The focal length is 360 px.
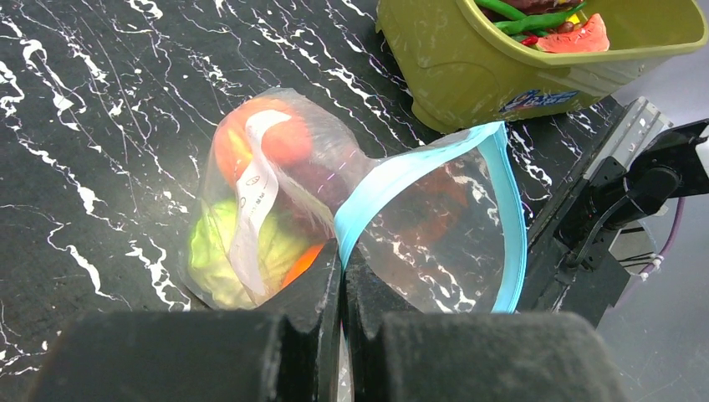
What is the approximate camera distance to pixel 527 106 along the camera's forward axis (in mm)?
450

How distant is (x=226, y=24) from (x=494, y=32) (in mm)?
322

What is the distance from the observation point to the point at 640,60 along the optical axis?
410 mm

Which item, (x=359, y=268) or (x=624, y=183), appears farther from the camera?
(x=624, y=183)

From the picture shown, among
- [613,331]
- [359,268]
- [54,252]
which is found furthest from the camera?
[613,331]

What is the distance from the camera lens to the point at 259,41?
457 millimetres

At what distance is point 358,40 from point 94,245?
405 mm

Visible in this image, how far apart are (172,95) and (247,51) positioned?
0.358ft

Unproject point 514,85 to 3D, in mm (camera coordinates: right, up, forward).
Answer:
(177, 126, 382)

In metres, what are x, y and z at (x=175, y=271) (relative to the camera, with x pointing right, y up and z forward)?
(-0.159, -0.062, 0.330)

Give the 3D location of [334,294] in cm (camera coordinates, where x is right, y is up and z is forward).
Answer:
(-0.3, -2.2, 9.0)

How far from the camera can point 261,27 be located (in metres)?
0.467

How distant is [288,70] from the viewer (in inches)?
17.80

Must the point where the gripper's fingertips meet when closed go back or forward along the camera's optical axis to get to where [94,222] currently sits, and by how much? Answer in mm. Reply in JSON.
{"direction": "forward", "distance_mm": 177}

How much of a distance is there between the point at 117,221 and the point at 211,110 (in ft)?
0.499

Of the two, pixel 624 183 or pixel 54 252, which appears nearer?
pixel 54 252

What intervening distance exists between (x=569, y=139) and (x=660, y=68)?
25.2cm

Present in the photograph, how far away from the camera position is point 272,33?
0.468m

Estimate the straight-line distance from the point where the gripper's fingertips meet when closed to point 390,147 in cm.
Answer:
32.0

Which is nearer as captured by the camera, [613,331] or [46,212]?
[46,212]

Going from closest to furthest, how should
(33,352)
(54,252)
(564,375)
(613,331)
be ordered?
(564,375), (33,352), (54,252), (613,331)

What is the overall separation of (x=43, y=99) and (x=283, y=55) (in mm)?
258

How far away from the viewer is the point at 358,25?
518 mm

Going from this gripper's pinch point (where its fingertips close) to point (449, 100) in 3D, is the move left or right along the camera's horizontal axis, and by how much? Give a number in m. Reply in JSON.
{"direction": "right", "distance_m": 0.121}

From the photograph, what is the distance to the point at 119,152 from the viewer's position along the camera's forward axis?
357mm

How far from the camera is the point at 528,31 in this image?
20.46 inches

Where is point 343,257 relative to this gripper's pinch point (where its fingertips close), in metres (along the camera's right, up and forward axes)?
(0.000, 0.001, -0.029)
